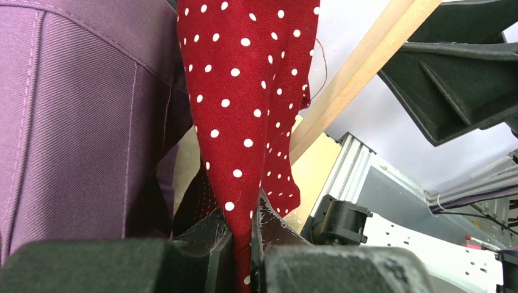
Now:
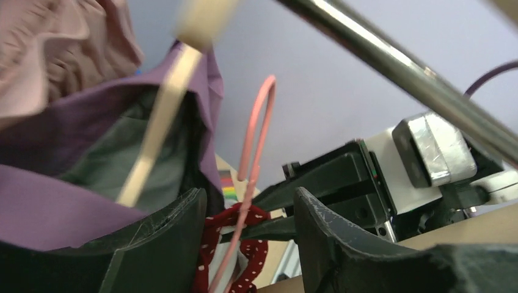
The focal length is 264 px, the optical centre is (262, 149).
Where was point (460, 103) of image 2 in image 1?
moved
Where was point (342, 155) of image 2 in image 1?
moved
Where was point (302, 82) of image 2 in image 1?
out of view
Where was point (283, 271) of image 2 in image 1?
[328, 191]
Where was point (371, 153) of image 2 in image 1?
moved
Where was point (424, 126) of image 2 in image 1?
out of view
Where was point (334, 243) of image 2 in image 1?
on the gripper
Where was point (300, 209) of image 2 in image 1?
on the gripper
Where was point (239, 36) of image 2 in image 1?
out of view
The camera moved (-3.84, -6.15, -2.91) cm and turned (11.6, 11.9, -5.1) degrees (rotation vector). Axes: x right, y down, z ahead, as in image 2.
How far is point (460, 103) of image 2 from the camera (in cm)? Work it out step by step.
Same point in image 1: it moved, so can't triangulate
Depth by eye ≈ 8.9 cm
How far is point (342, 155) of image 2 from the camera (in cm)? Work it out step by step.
Same point in image 1: it moved, so can't triangulate
Depth by eye ≈ 19.0 cm
